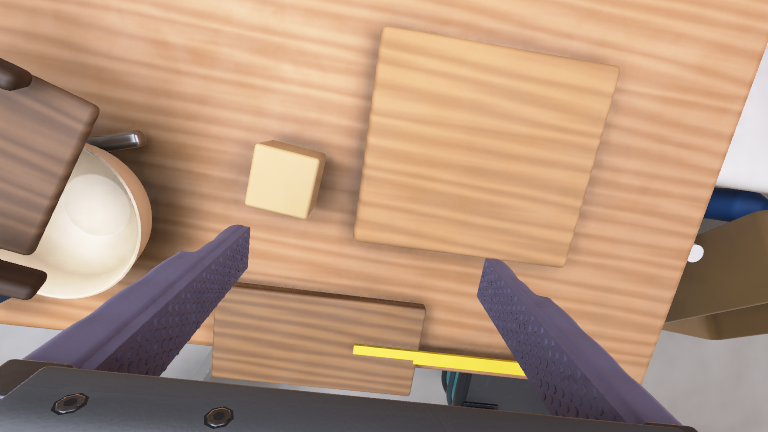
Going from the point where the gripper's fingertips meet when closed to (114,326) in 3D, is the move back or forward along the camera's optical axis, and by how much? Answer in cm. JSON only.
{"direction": "back", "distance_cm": 10.8}

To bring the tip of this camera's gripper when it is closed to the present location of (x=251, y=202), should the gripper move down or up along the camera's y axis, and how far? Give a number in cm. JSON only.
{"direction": "up", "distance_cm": 3.6}

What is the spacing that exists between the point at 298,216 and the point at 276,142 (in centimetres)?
6.8

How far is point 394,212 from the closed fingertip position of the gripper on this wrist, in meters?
0.124

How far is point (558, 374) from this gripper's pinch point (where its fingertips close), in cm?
10.9

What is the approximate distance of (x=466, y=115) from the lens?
0.308m

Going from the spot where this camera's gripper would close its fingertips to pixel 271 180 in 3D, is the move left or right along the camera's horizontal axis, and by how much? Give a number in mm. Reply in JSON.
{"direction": "left", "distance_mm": 77}

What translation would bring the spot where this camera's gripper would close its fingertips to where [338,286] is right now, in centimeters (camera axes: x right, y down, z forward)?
(-3.5, 4.3, 15.6)

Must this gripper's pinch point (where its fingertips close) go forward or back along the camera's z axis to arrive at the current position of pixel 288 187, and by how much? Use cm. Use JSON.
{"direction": "forward", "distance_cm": 8.0}

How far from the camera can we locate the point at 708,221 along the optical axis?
122.2 centimetres

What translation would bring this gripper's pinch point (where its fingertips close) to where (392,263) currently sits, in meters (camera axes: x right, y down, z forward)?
(0.017, 0.020, 0.153)

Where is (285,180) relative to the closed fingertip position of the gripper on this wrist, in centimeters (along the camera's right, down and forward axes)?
(-6.6, -5.3, 7.9)

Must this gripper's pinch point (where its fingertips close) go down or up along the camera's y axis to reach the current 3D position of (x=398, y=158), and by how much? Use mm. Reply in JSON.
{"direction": "up", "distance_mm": 74}

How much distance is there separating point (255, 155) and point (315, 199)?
2.58 inches

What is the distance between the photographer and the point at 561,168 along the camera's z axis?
322 mm

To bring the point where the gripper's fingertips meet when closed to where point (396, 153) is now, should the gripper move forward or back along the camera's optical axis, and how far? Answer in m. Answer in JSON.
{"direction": "forward", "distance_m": 0.107}

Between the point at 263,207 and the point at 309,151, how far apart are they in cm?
6.1

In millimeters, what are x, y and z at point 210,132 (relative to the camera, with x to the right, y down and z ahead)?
(-150, -72, 322)

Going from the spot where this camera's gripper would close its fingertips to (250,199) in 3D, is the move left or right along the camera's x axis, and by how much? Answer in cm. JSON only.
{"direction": "left", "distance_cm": 9.4}

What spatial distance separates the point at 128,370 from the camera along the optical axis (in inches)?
3.87
